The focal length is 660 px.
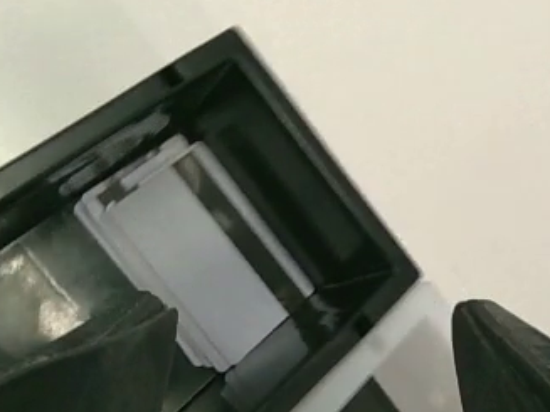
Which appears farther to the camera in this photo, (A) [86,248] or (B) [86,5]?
(B) [86,5]

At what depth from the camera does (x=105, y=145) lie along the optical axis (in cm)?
22.7

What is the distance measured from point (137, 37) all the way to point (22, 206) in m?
0.122

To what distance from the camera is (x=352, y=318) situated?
239 mm

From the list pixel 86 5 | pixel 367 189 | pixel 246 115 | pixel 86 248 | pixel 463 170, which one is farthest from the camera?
pixel 463 170

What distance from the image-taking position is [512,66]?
40.5 centimetres

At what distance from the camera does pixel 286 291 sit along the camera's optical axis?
11.96 inches

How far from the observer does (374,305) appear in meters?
0.243

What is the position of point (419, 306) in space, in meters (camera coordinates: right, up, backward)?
(0.056, -0.039, -0.249)

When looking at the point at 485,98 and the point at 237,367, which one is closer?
the point at 237,367

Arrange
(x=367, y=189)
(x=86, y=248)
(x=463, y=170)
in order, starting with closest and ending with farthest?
(x=86, y=248) < (x=367, y=189) < (x=463, y=170)

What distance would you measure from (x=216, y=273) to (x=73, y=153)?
0.329 feet

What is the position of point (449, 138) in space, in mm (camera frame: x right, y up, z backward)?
(100, 38, -373)

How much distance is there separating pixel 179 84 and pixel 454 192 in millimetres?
192

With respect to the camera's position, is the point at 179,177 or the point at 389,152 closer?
the point at 179,177

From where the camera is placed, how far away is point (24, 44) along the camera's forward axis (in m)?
0.295

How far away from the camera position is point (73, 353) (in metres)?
0.103

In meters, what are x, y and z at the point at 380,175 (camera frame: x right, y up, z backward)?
(0.057, 0.016, -0.350)

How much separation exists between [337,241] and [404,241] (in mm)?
89

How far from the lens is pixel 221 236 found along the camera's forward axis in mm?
298

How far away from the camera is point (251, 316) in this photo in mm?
296

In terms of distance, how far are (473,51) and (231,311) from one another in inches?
8.76

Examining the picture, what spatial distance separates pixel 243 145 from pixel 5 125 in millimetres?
100
